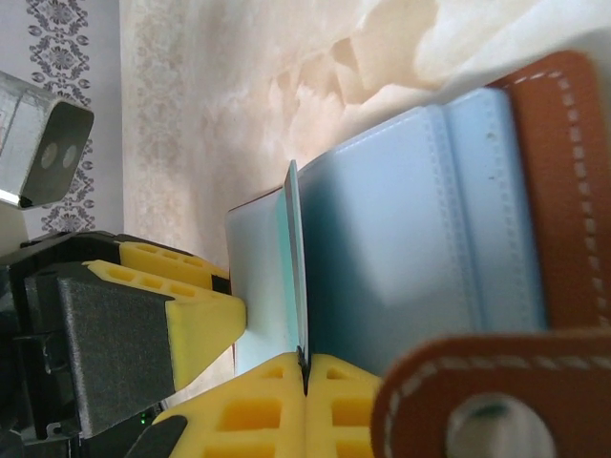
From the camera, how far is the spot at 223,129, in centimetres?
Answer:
20.0 centimeters
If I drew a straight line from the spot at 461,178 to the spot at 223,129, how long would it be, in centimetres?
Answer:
15.3 centimeters
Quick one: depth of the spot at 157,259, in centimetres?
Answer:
17.7 centimeters
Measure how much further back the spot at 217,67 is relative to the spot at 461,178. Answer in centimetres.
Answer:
13.0 centimeters
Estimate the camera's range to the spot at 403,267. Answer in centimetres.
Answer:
8.6 centimeters
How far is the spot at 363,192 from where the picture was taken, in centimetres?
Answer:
9.6 centimeters
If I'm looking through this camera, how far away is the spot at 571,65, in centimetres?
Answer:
6.1 centimeters
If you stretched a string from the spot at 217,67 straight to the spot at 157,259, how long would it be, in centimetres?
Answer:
10.8 centimeters
